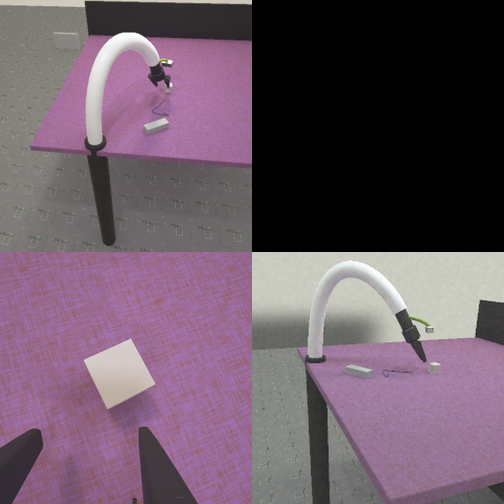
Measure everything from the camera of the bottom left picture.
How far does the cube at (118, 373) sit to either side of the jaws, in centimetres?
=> right 1.6
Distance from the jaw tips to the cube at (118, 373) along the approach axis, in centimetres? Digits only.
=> 2.6
